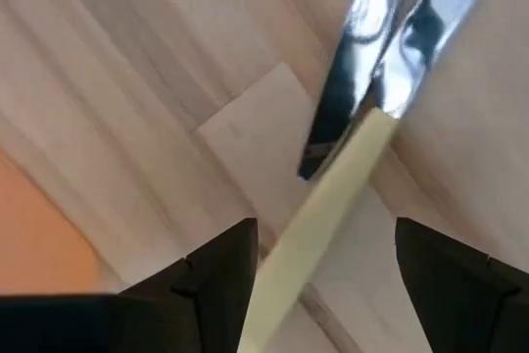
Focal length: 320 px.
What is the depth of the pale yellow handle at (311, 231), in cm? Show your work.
Real span ≈ 1.7 cm
Edges: (291, 219), (329, 242)
Span in the image = √((329 - 291)² + (242 - 219)²) = 44 px
Distance = focal length × real span / span in the image = 320 × 1.7 / 44 = 12.4 cm
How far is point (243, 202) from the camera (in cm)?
12.6
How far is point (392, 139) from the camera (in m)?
0.115
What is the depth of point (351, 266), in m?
0.130
